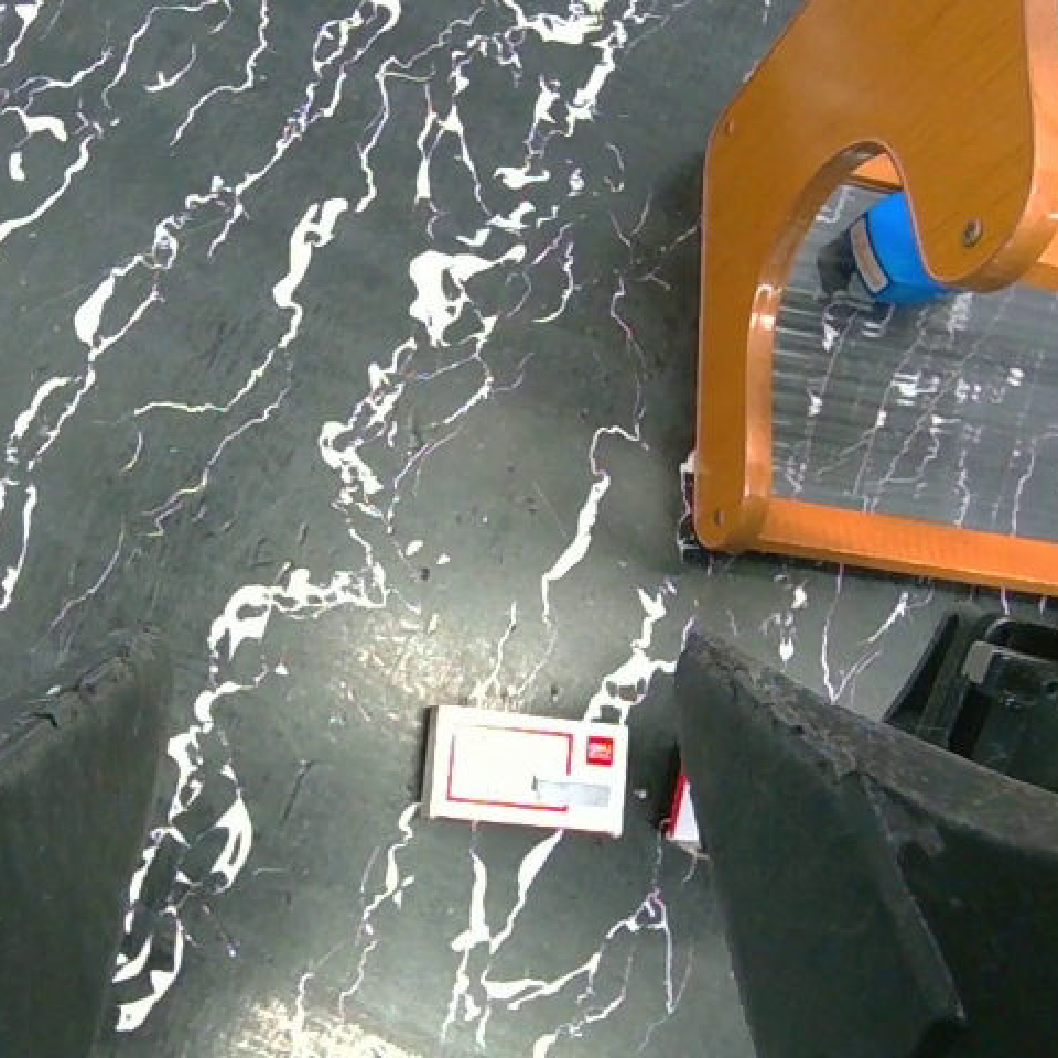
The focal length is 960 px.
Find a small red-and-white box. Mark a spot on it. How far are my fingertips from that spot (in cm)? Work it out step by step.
Where the fingertips would meet: pixel (419, 652), depth ≈ 14.9 cm
Small red-and-white box: pixel (519, 770), depth ≈ 32.4 cm
Ahead = object depth − fingertip depth = 32.4 − 14.9 = 17.5 cm
Right of the fingertips ≈ 3.1 cm
Down from the fingertips ≈ 6.1 cm
Total distance = √(ahead² + right² + down²) = √(17.5² + 3.1² + 6.1²) = 18.8 cm
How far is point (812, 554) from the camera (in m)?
0.356
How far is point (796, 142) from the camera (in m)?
0.330
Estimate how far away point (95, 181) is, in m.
0.358
